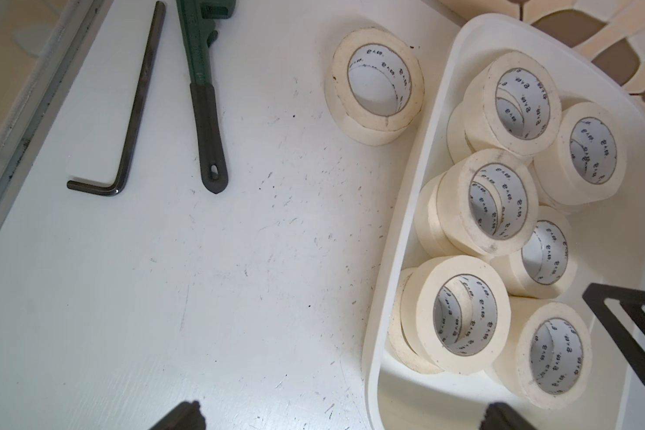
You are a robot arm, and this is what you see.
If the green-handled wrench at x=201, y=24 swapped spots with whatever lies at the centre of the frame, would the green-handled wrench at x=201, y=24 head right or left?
right
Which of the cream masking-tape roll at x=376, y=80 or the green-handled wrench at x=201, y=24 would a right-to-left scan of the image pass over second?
the green-handled wrench
